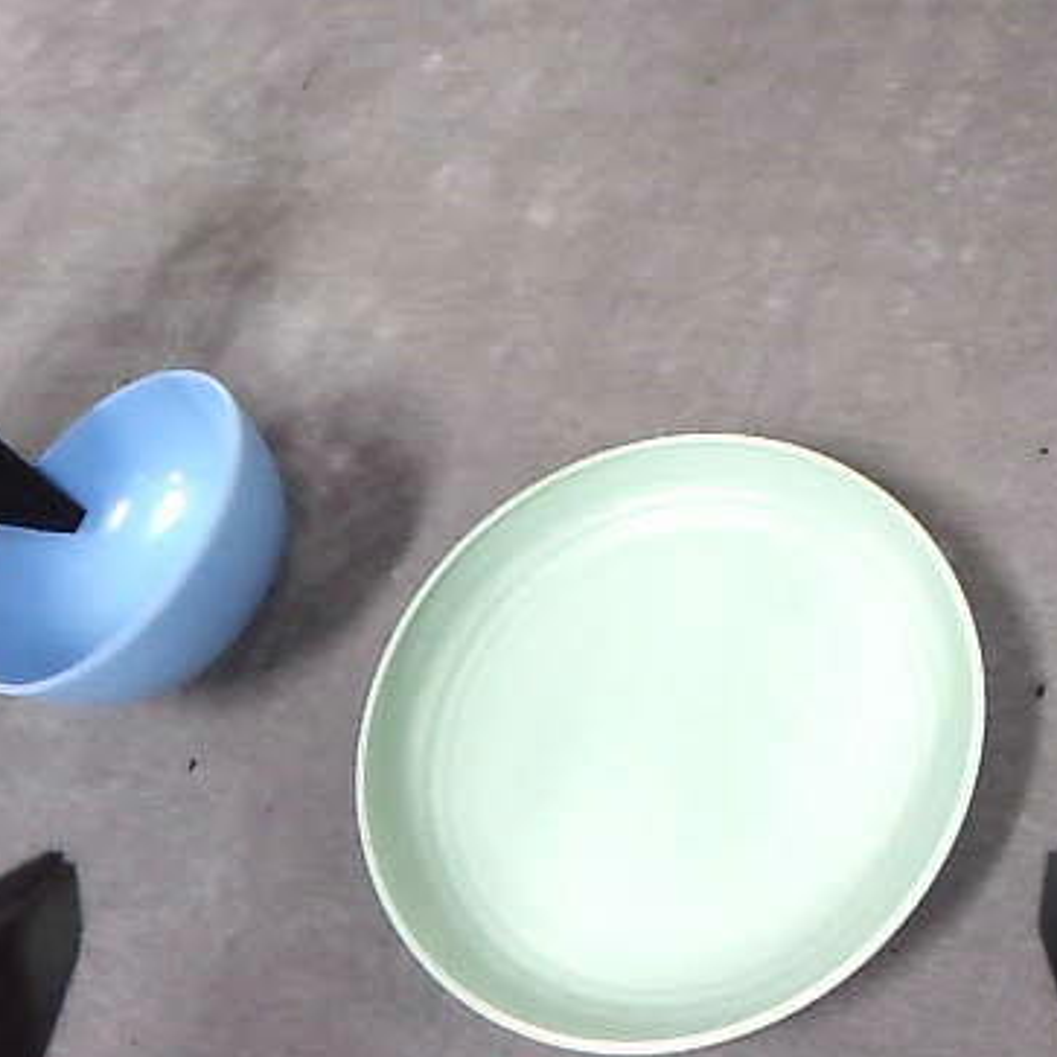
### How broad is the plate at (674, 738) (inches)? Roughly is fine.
8 inches

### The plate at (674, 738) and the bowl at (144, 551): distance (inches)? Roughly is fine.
9 inches

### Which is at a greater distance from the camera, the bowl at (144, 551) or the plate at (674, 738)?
the bowl

